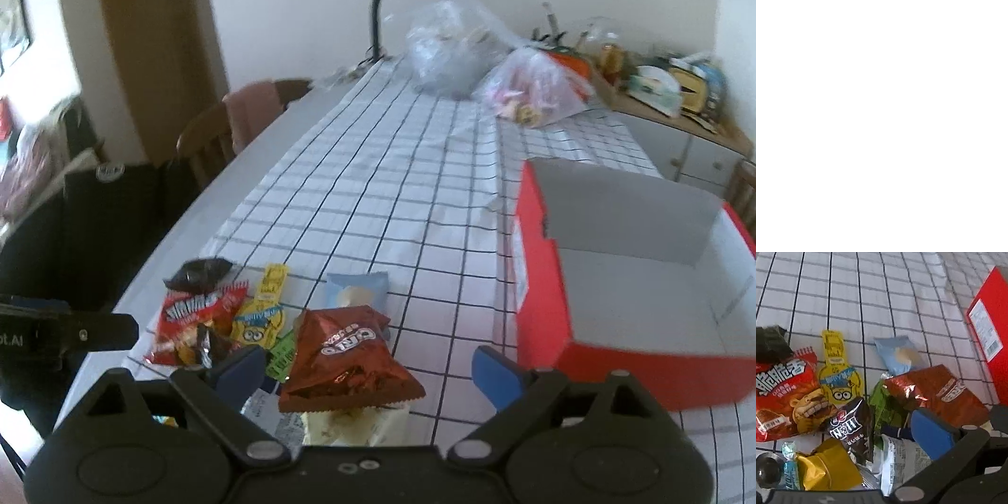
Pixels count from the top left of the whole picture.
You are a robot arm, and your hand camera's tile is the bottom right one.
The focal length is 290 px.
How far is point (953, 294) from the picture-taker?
0.50 meters

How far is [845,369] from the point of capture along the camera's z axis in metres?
0.33

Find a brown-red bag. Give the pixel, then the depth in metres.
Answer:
(936, 393), 0.284 metres

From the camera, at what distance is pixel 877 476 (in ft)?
0.88

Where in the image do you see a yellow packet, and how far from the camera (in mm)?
[839, 377], 319 mm

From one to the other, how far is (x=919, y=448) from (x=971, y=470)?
0.657 feet

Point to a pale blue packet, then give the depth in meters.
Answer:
(900,352), 0.356 meters

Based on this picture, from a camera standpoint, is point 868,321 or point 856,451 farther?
point 868,321

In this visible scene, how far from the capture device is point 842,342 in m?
0.34

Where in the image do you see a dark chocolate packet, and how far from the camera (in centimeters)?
[852,426], 24.7 centimeters

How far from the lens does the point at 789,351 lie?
281 mm

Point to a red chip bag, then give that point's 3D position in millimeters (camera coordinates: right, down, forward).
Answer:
(779, 393), at (-97, 16, 264)

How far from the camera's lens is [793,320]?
0.35 meters

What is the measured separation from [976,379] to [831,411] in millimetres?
228

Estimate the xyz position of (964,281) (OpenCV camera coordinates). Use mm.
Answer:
(173, -189, 545)

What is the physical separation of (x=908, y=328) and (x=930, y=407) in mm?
172

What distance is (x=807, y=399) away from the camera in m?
0.26

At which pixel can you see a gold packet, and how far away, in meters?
(827, 466), 0.249 meters

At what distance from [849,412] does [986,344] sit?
10.93 inches

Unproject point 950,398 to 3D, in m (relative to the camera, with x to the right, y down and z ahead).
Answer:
(0.069, 0.021, 0.283)

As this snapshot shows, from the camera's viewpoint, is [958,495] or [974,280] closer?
[958,495]

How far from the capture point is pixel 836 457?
0.26 metres

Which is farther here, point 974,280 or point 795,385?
point 974,280
